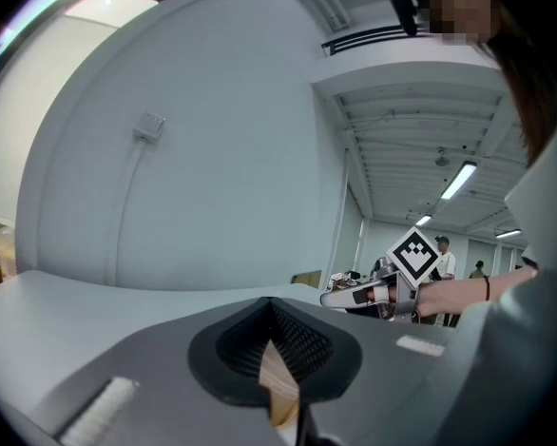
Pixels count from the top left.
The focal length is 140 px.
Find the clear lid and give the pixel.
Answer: I can't see the clear lid here.
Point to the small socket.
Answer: (x=148, y=126)
